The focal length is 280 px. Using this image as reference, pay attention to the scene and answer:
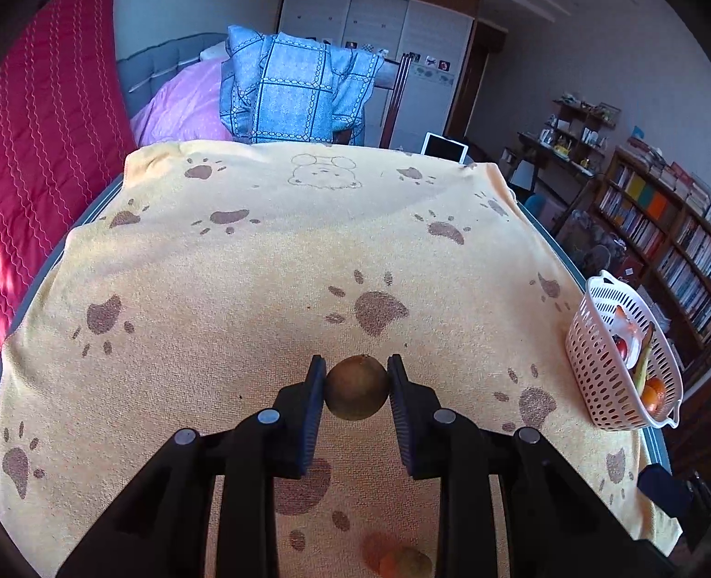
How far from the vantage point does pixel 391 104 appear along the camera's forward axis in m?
0.640

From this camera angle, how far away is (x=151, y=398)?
5.46 inches

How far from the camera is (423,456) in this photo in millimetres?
65

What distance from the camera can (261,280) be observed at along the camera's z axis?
0.717 ft

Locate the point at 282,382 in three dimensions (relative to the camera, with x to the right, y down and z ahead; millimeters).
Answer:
(-47, 60, 170)

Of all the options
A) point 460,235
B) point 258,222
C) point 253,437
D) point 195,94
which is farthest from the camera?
point 195,94

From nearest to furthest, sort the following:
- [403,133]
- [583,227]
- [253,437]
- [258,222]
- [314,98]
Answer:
1. [253,437]
2. [258,222]
3. [314,98]
4. [583,227]
5. [403,133]

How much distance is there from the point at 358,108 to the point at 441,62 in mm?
3221

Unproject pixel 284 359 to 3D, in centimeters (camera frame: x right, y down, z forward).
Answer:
(-4.8, 4.8, 18.2)

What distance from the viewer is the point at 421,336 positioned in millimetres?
216

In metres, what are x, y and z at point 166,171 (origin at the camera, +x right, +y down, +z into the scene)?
(-0.275, -0.172, 0.317)

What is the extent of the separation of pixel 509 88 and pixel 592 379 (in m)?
4.728

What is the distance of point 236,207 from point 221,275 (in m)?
0.109

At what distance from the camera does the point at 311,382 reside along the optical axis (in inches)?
3.97

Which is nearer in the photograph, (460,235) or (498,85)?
(460,235)

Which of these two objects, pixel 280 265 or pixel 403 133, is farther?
pixel 403 133

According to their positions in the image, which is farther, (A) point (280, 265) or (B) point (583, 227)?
(B) point (583, 227)

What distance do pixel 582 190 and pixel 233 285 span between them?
8.181 feet

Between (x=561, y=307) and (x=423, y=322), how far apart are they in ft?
0.655

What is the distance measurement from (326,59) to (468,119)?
5.205 m

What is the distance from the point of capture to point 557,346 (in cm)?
23.3

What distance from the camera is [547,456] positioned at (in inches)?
2.13

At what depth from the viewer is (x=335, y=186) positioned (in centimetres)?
35.3
